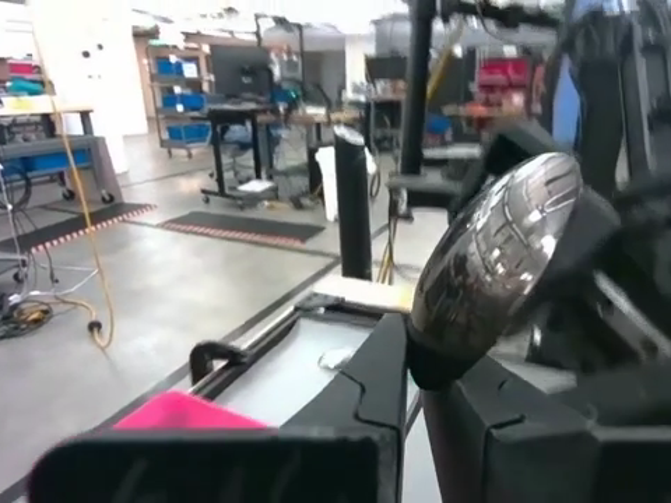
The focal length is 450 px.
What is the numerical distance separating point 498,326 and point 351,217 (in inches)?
75.76

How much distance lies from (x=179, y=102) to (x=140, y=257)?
3296 mm

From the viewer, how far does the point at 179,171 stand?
20.028 feet

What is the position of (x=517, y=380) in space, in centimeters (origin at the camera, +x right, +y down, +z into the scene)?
(2.9, 2.0, 6.9)

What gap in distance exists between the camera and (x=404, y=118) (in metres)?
1.00

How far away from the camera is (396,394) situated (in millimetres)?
66

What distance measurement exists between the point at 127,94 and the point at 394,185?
226.41 inches

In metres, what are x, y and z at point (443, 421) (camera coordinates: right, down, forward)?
(0.019, 0.029, 0.077)

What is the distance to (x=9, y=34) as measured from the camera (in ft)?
15.06

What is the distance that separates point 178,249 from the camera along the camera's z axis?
3.65 m

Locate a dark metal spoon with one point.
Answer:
[494, 259]

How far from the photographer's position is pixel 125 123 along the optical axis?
5812 mm

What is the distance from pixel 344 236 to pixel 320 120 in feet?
10.12

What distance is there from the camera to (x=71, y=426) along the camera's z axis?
182.1 cm

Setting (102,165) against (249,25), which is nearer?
(102,165)

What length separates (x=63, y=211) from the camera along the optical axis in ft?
14.99

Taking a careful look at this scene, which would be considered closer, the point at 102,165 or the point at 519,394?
the point at 519,394

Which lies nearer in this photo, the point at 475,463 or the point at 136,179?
the point at 475,463
